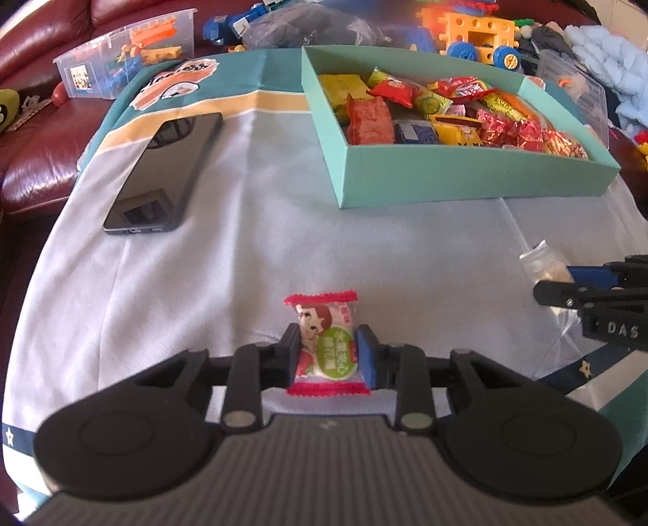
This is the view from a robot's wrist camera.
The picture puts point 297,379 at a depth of 14.1 cm.
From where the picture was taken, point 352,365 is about 14.3 cm away.
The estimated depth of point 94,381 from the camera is 14.0 cm.
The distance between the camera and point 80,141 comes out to 40.5 cm.
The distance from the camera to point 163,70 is 39.5 cm.
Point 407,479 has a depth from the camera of 4.2 cm.
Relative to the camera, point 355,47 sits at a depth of 31.5 cm.
